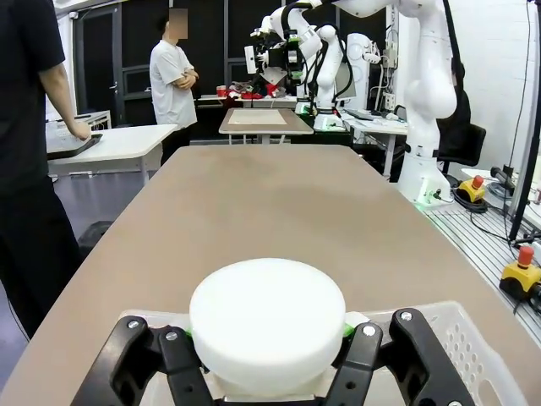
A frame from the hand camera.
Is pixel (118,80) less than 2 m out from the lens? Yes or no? No
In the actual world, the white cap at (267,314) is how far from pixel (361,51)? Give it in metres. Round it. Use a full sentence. The straight-line distance between the white cap at (267,314) and pixel (361,51) is 3.4 m.
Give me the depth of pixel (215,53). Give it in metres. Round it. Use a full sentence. Pixel (215,53) appears at a camera distance of 4.1 m.
